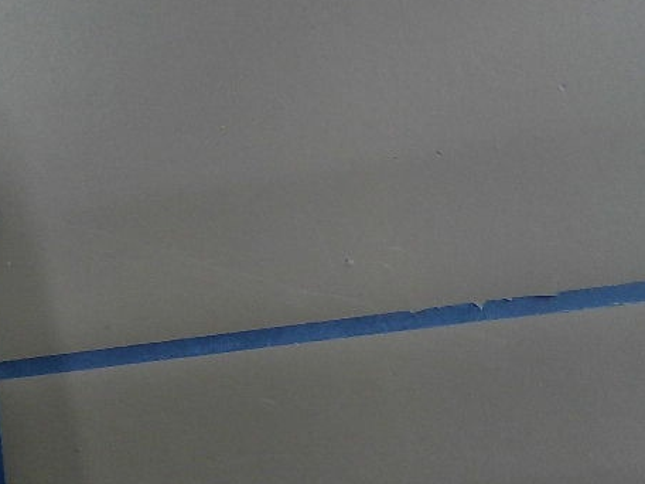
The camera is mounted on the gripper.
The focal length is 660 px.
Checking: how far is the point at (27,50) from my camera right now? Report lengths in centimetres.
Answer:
36.5 cm
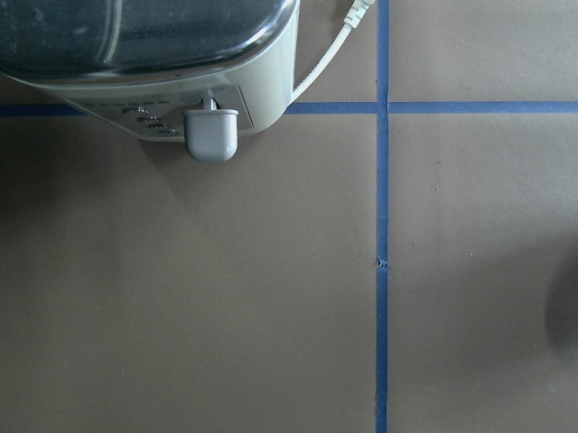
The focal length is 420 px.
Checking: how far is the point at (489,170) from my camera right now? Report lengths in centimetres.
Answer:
36.0 cm
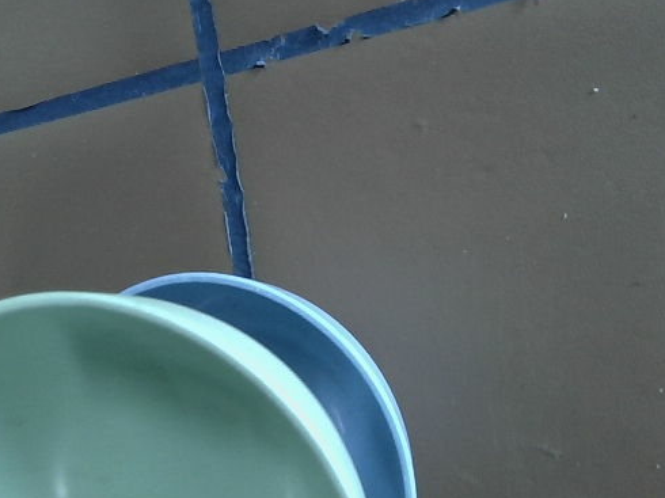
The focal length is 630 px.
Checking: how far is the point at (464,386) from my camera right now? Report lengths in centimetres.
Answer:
23.7 cm
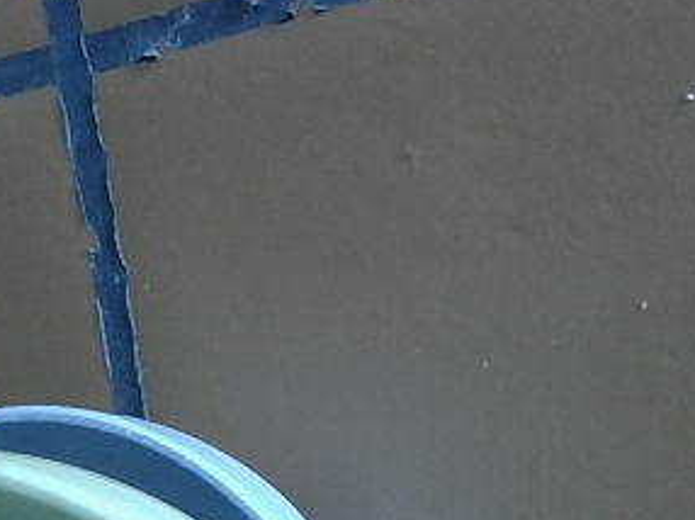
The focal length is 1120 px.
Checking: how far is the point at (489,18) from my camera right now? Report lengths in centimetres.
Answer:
24.9 cm
